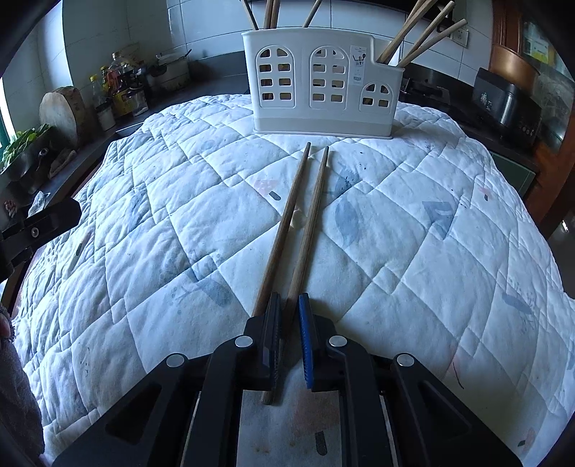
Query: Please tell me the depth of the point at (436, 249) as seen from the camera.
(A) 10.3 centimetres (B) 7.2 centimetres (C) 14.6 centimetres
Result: C
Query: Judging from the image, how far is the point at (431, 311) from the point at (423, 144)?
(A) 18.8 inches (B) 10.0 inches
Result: B
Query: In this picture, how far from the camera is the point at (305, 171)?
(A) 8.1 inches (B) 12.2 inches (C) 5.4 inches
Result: A
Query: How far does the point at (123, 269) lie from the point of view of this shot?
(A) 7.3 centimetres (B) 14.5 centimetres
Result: B
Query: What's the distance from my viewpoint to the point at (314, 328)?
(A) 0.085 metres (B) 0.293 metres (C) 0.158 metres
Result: A
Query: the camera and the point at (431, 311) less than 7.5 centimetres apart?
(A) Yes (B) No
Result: B
